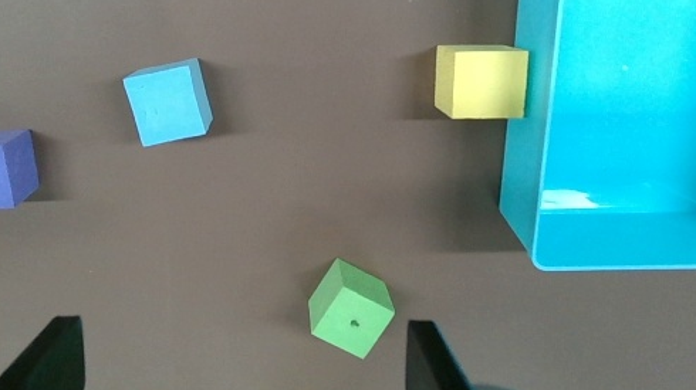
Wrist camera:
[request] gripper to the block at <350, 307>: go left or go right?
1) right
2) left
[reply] 1
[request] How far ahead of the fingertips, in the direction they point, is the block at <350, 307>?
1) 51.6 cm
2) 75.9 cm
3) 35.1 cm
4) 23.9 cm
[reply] 3
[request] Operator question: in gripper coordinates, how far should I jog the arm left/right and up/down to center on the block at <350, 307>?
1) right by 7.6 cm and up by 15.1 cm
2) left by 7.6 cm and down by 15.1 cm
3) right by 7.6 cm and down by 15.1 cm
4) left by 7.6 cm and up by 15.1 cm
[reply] 3
